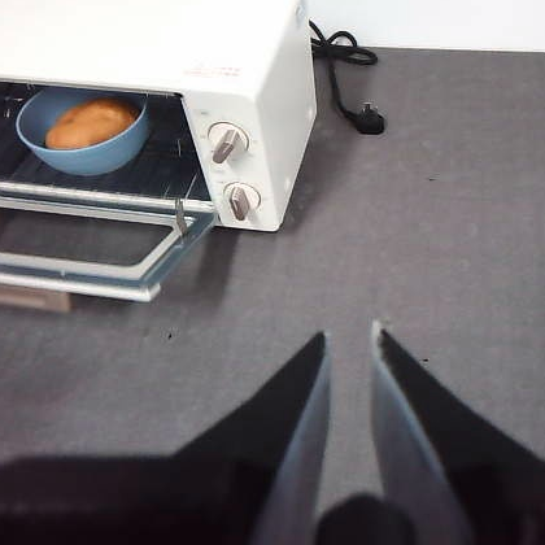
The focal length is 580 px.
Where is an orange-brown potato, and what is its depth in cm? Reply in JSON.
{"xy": [91, 122], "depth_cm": 57.2}
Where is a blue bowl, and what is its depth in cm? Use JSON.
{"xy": [100, 158], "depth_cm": 57.6}
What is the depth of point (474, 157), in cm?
73.0
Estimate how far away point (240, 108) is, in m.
0.495
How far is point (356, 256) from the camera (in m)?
0.631
